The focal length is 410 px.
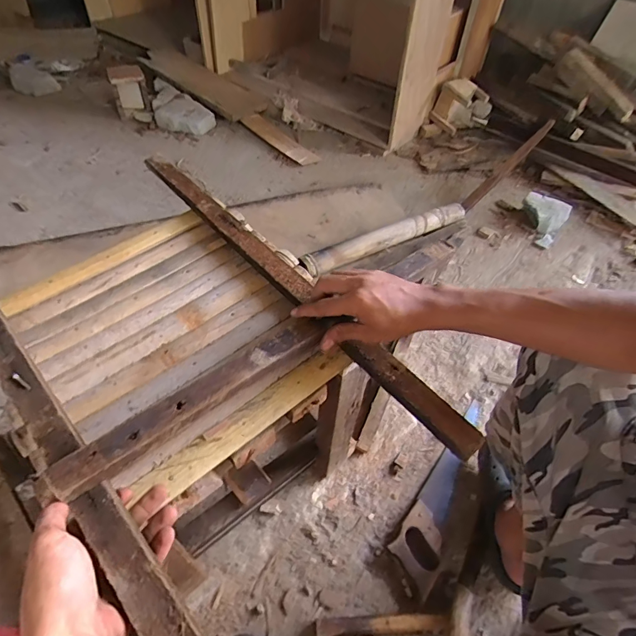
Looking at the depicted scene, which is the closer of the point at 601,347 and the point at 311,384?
the point at 601,347

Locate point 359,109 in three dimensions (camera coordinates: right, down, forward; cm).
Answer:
(16.8, -83.5, 166.4)

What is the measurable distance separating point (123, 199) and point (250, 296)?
0.995 m

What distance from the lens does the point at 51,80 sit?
5.738ft

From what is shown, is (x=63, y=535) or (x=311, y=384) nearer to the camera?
(x=63, y=535)

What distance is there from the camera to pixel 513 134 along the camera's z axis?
5.179 feet

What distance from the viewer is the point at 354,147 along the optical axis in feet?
5.085

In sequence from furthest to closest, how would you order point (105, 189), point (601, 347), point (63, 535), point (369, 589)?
point (105, 189)
point (369, 589)
point (601, 347)
point (63, 535)

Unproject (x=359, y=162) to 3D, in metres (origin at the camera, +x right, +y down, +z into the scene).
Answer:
(0.151, -0.560, 1.491)

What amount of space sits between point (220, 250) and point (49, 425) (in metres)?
0.310

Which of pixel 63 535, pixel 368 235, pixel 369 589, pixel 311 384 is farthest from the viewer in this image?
pixel 368 235

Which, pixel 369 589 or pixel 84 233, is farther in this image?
pixel 84 233

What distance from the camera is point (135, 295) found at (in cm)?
55.1

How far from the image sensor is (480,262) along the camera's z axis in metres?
1.234

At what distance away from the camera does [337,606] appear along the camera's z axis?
0.699m

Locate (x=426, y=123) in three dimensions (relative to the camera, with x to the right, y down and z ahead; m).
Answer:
(0.432, -0.774, 1.649)

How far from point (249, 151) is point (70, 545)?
1.457 metres

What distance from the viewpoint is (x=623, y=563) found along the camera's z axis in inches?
15.60

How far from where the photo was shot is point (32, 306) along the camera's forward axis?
542 millimetres

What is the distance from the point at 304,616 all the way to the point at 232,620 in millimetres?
119

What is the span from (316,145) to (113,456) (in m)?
1.446

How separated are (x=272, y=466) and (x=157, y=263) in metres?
0.377

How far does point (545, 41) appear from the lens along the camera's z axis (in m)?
1.589
